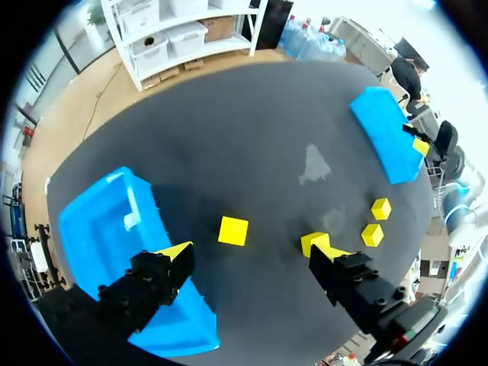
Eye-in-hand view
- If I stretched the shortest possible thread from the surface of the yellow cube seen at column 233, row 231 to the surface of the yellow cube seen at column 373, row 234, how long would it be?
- 217 mm
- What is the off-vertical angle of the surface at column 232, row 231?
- 88 degrees
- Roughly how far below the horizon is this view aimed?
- 76 degrees
